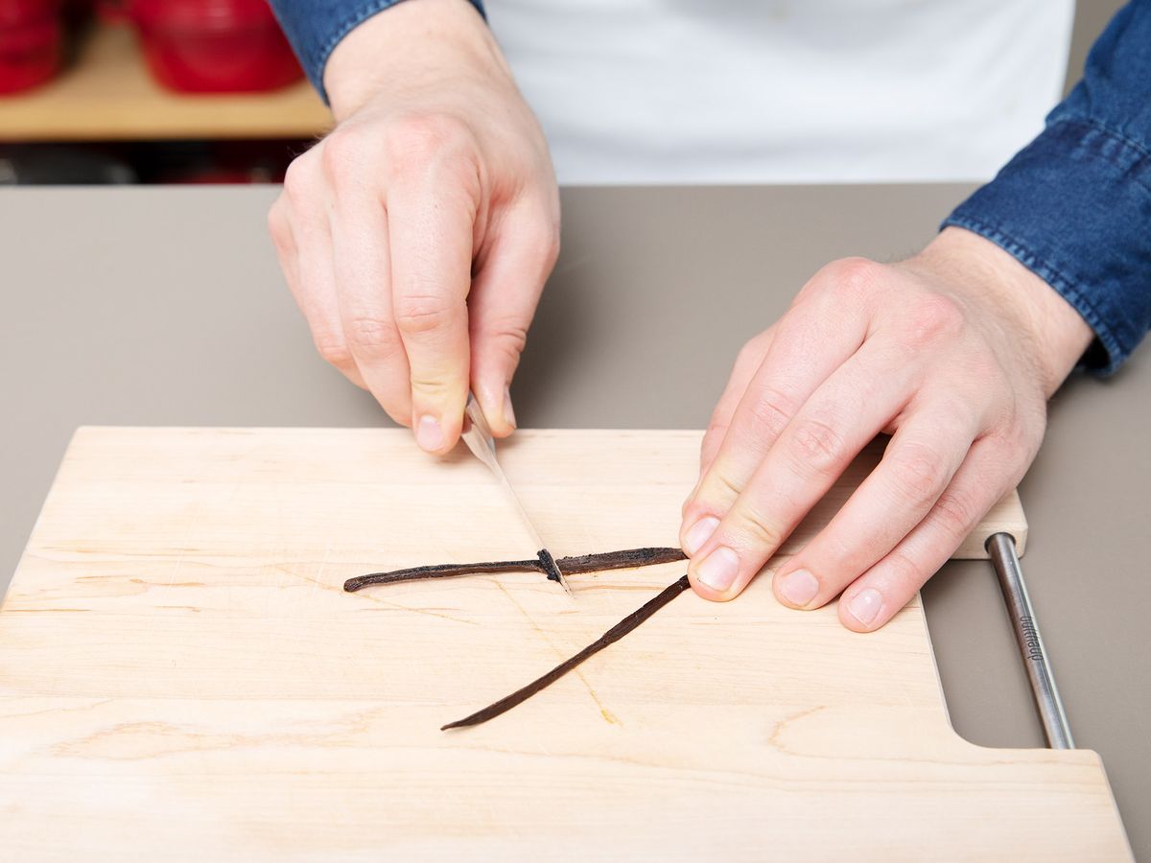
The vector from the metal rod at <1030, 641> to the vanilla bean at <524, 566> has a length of 6.5 inches.
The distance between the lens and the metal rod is 21.1 inches.
